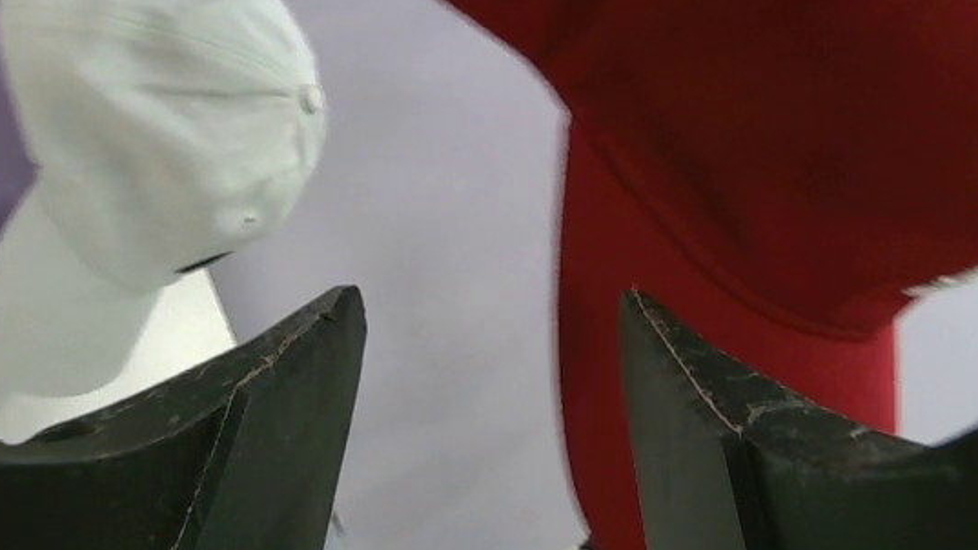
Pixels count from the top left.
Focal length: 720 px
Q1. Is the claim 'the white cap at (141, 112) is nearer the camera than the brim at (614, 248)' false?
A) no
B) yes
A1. B)

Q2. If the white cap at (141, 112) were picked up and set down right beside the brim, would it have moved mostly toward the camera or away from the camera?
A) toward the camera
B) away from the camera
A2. A)

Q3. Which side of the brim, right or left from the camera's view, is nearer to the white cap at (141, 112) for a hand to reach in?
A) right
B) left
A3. B)

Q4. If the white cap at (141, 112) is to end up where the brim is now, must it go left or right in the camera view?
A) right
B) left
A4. A)

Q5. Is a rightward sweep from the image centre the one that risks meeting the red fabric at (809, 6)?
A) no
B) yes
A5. B)

